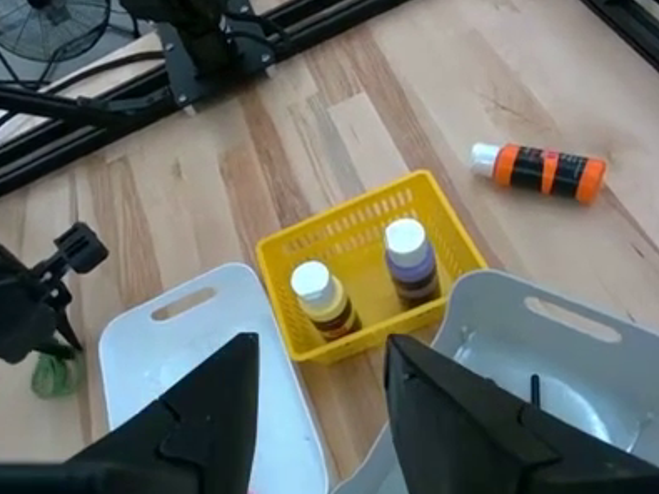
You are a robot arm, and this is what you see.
Query: For the next grasp on the white tray at column 150, row 351, shift left or shift right?
(a) right
(b) left
Result: (b) left
Query: For the next grasp on the yellow basket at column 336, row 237, shift left or shift right?
(a) left
(b) right
Result: (b) right
Query: For the next grasp on the orange bottle, shift left or shift right?
(a) right
(b) left
Result: (a) right
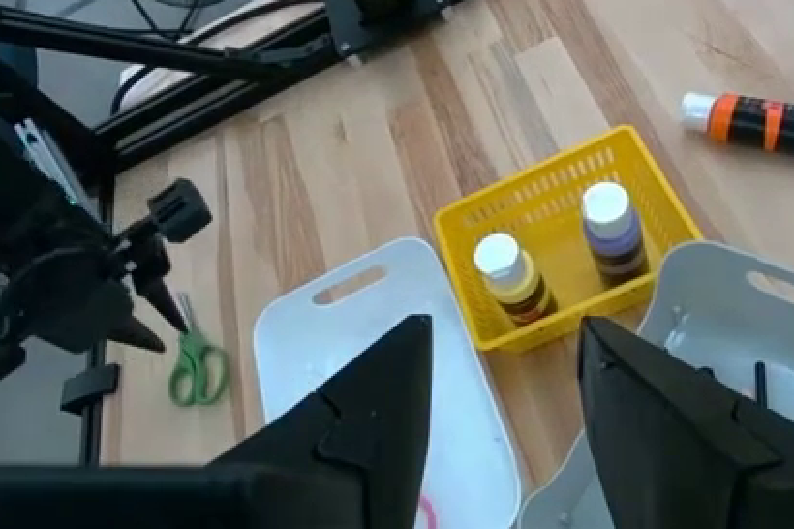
Query: For the next grasp on the yellow basket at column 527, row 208, shift left or shift right?
(a) right
(b) left
Result: (a) right
Query: For the next grasp on the orange bottle at column 793, row 130, shift left or shift right?
(a) left
(b) right
Result: (b) right
